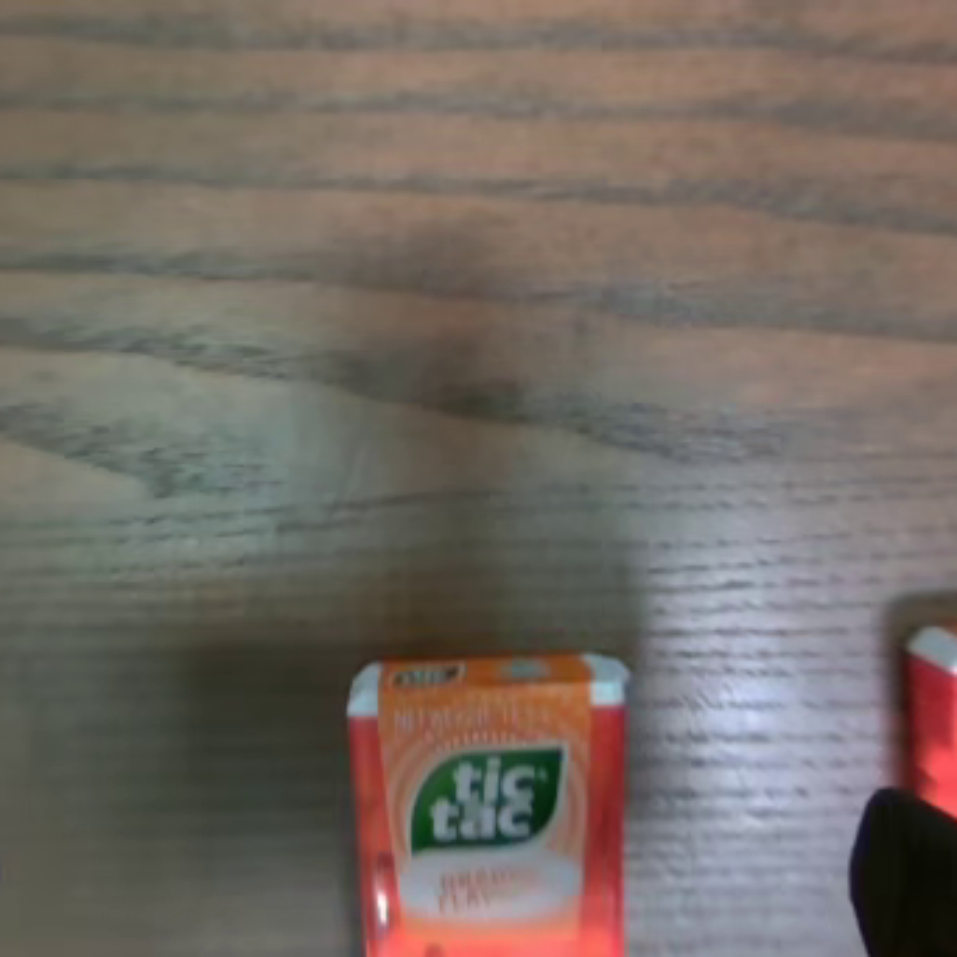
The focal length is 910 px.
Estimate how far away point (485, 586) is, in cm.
13.7
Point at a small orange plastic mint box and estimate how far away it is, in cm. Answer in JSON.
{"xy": [482, 731], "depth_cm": 12.4}
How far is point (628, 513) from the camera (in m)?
0.135
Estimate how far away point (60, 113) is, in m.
0.131
